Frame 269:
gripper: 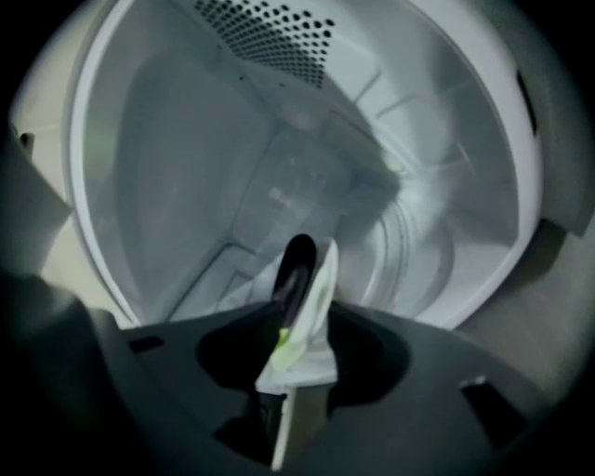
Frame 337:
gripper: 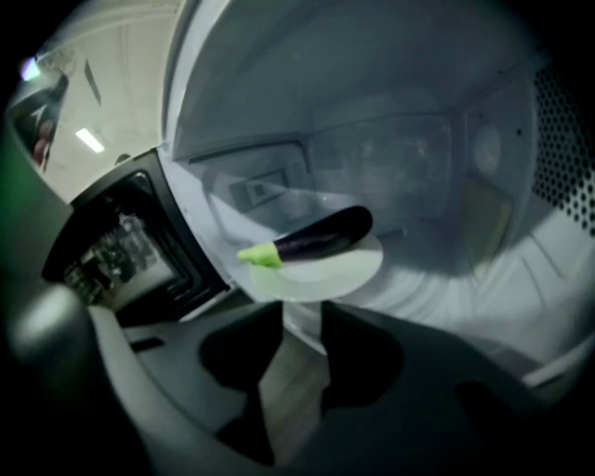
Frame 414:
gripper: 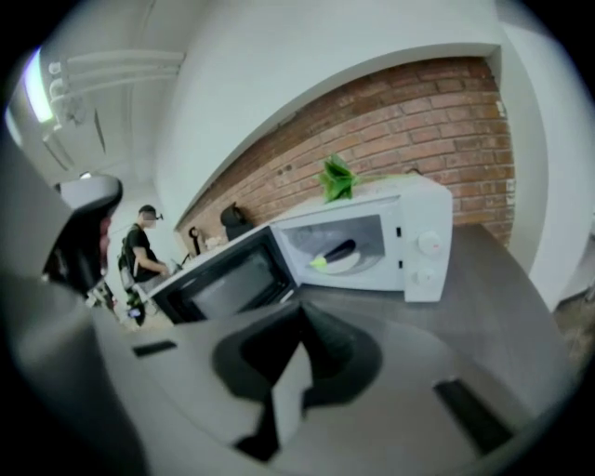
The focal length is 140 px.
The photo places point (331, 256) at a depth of 431 mm.
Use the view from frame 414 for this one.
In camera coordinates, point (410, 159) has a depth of 417 mm.
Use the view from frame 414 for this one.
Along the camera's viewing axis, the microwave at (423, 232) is 190 mm out.
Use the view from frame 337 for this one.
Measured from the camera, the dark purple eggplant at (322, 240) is 143 mm away.
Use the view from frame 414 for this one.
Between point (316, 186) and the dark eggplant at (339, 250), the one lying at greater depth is point (316, 186).
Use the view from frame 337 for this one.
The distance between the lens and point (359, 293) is 121 mm.
